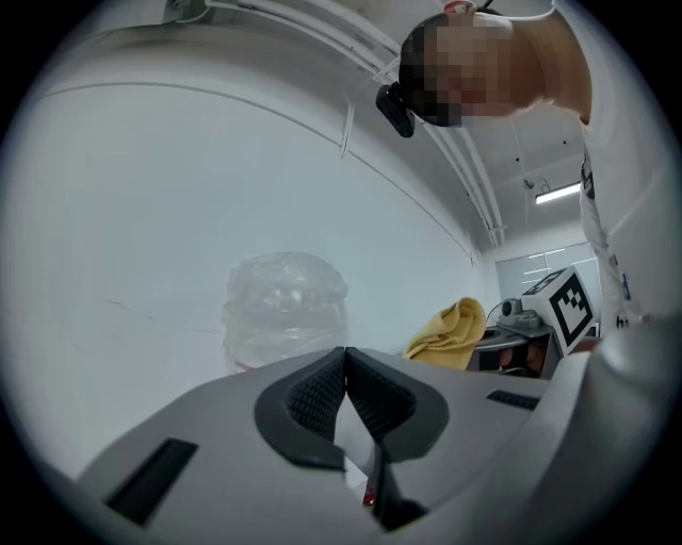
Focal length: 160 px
Q1. How far from the camera would you say pixel x=205, y=368 is (mm)? A rough figure will do.
A1. 299 millimeters

Q2. Compute the depth of the wrapped bottle at x=285, y=309 in camera coordinates. I need it in mm. A rough figure will do.
A2. 237 millimeters

Q3. I want to know how far pixel x=295, y=324 is from the camera. I need it in mm. A rough figure will do.
A3. 237 millimeters

Q4. How far is pixel x=295, y=324 to the wrapped bottle at x=285, y=309 (mm)? A rough figure will do.
A4. 28 millimeters

Q5. What's the as-the-crow-flies distance from pixel x=205, y=368 to pixel x=405, y=327 (mm)? A rough figure will do.
A5. 841 millimeters

Q6. Can you tell if pixel x=366, y=316 is closer to the camera than pixel x=405, y=327? Write 1 for yes and 0 for no.
A6. 1

Q7. Let me know the depth of pixel x=400, y=274. I need it in mm. A rough figure will do.
A7. 831 millimeters

Q8. Checking: how far is pixel x=402, y=259 from my camera right now (mm)? A rough figure will do.
A8. 870 millimeters

